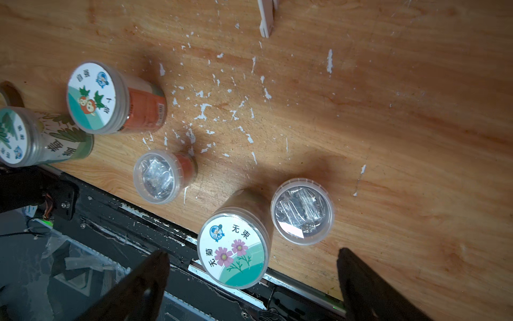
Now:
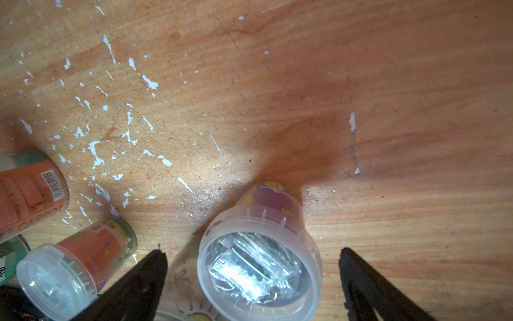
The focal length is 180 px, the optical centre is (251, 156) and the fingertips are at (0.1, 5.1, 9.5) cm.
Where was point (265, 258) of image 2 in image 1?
[308, 206]
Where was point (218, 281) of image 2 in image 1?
[279, 212]
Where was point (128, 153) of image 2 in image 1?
[227, 122]
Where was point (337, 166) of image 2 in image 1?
[346, 187]
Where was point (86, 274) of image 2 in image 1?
[182, 179]
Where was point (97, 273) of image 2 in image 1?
[184, 183]
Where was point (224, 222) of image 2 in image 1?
[298, 181]
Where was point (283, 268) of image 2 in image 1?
[315, 214]
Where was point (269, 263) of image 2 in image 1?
[310, 210]
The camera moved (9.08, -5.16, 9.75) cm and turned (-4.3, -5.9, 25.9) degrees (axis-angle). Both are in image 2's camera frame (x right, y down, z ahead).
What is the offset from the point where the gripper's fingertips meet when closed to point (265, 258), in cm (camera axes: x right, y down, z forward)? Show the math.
In image 1: (308, 206)
Lens distortion: small
Without the rotation = (308, 206) rotated by (4.3, 5.9, -25.9) degrees = (342, 159)
Parallax in y = 159 - 258 = -99 px
Pixels from centre = 159 - 156 = 3 px
Depth = (focal length · move down - pixels from centre · move ahead) / parallax = (180 · (-5.16) - 3 · 9.75) / (-99) = (-928.8 - 29.25) / (-99) = -958.05 / (-99) = 9.7 cm
Right of the camera ≈ 0.8 cm
Down from the camera ≈ 5.1 cm
From the fingertips = (right, down, depth) - fingertips = (0.8, 5.1, 9.7) - (0.1, 5.1, 9.5) = (0.7, 0.0, 0.2) cm
Would the fingertips close on that exact spot? yes
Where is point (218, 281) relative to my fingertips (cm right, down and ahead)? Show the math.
In image 1: (279, 212)
Lens distortion: small
Without the rotation = (279, 212) rotated by (4.3, 5.9, -25.9) degrees = (316, 177)
Parallax in y = 177 - 281 = -104 px
Pixels from centre = 177 - 156 = 21 px
Depth = (focal length · move down - pixels from centre · move ahead) / parallax = (180 · (-5.16) - 21 · 9.75) / (-104) = (-928.8 - 204.75) / (-104) = -1133.55 / (-104) = 10.9 cm
Right of the camera ≈ -1.9 cm
Down from the camera ≈ 7.1 cm
From the fingertips = (right, down, depth) - fingertips = (-1.9, 7.1, 10.9) - (0.1, 5.1, 9.5) = (-2.0, 2.0, 1.4) cm
Would the fingertips close on that exact spot? no
